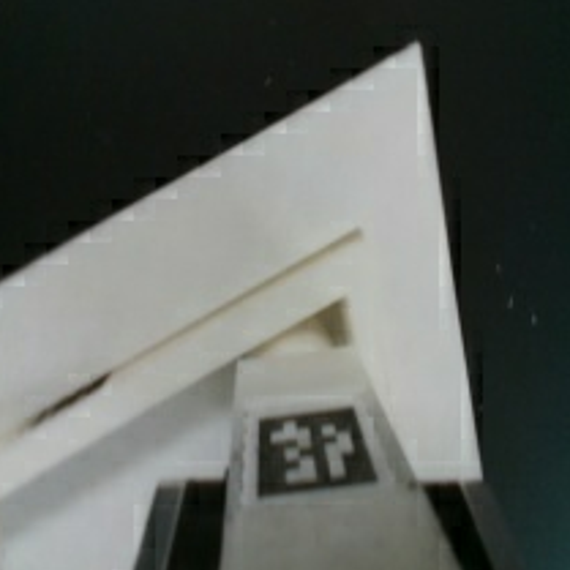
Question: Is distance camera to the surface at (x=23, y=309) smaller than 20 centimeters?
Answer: yes

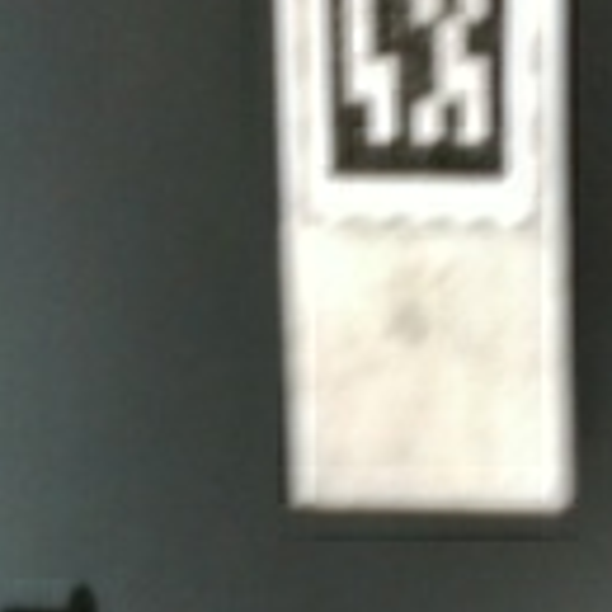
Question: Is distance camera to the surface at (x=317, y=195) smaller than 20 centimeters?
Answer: yes

